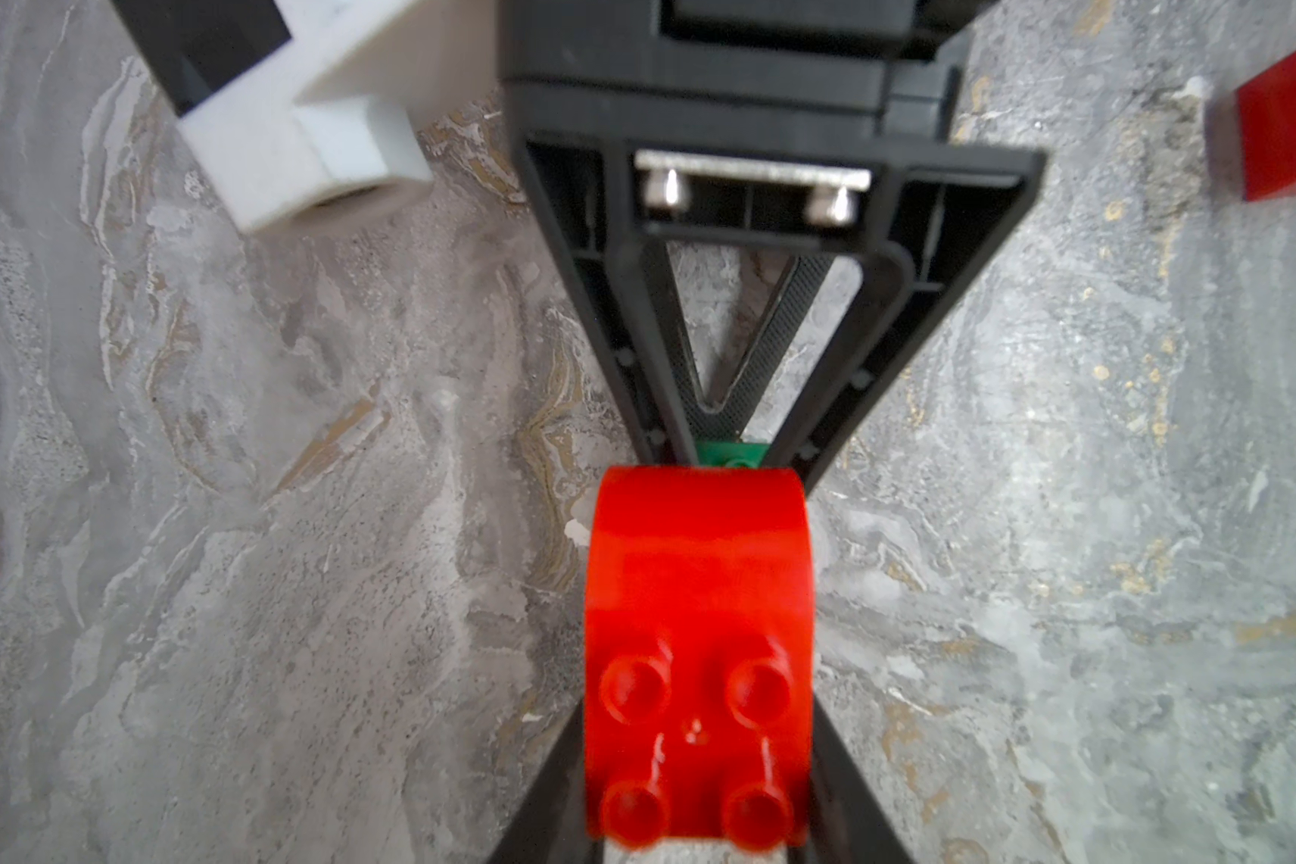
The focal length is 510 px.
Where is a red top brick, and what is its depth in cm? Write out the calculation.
Position in the image: (695, 625)
Edges: (585, 657), (812, 660)
Apparent size = sqrt((812 - 585)^2 + (660 - 657)^2) = 227 px
True size ≈ 3.1 cm
Distance = focal length * true size / apparent size = 510 * 3.1 / 227 = 7.0 cm
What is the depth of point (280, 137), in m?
0.082
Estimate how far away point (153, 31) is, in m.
0.078
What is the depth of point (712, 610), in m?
0.071
